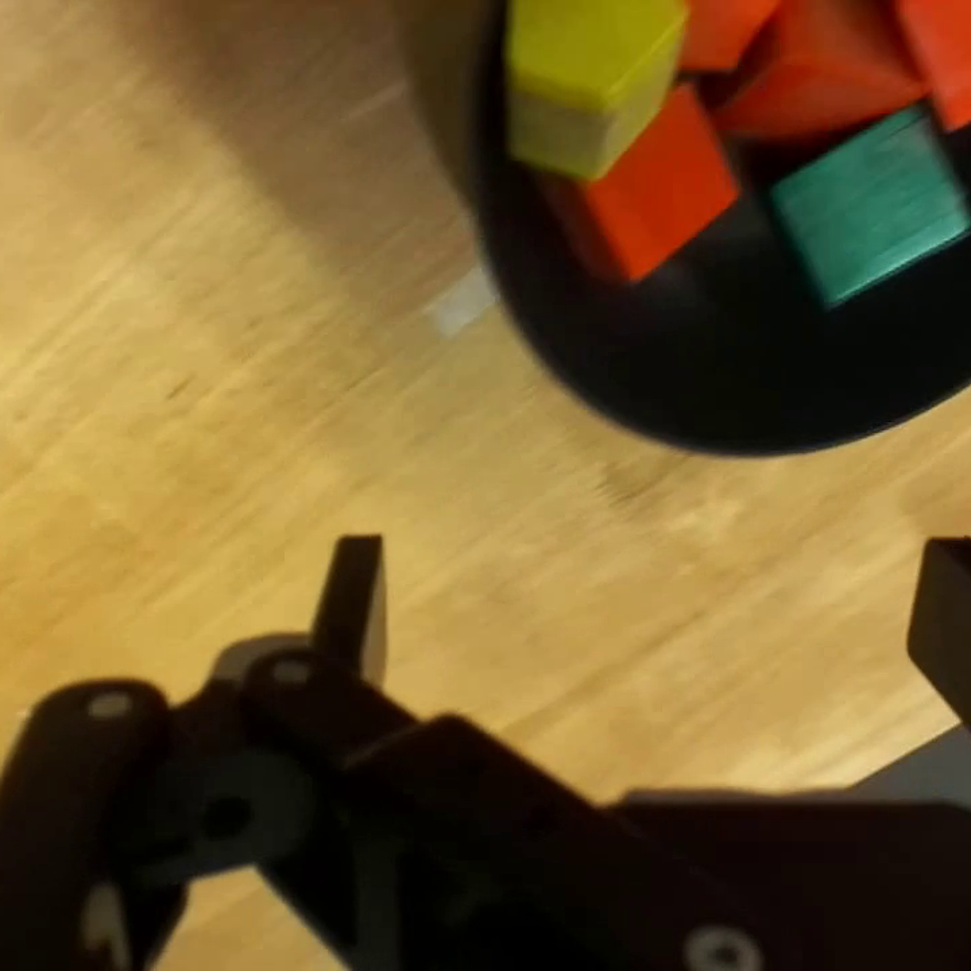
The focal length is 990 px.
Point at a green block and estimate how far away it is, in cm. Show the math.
Pixel: (870, 202)
Edge pixels: (839, 143), (906, 268)
Size in the image = sqrt((906 - 839)^2 + (268 - 143)^2) = 142 px
True size: about 3.8 cm
Distance = focal length * true size / size in the image = 990 * 3.8 / 142 = 26.5 cm
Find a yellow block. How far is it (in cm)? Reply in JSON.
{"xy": [594, 68], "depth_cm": 20.5}
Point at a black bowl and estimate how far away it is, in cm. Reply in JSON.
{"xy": [776, 393], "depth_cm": 27.7}
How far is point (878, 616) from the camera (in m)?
0.403
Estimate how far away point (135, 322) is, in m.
0.289
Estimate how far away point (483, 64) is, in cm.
20.8
